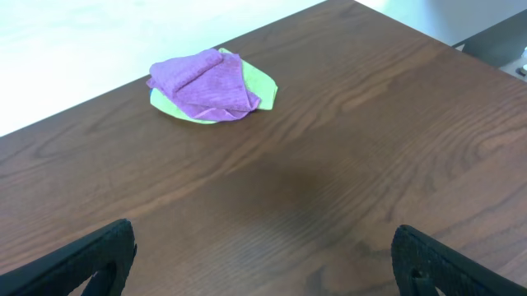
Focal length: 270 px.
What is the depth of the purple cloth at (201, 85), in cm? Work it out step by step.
Actual size ≈ 12.0 cm
Endpoints: (194, 55), (210, 119)
Size in the image = √((210 - 194)² + (119 - 55)²) = 66 px
Distance from the camera = focal length · actual size / size in the image = 270 · 12.0 / 66 = 49.1 cm
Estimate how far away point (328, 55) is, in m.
0.555
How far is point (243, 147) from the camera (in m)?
0.438
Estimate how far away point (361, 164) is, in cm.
38.8
